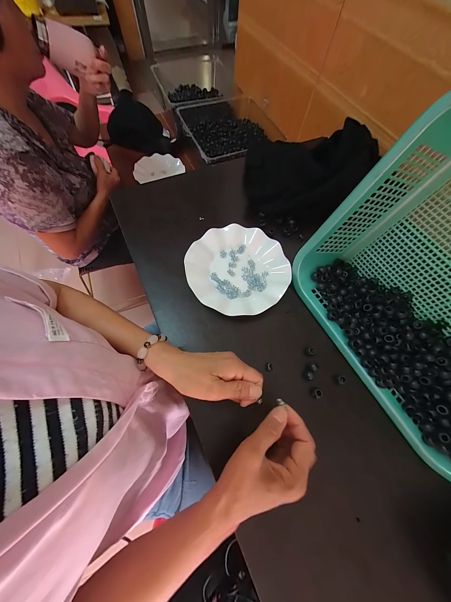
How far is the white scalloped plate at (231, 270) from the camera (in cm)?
38.4
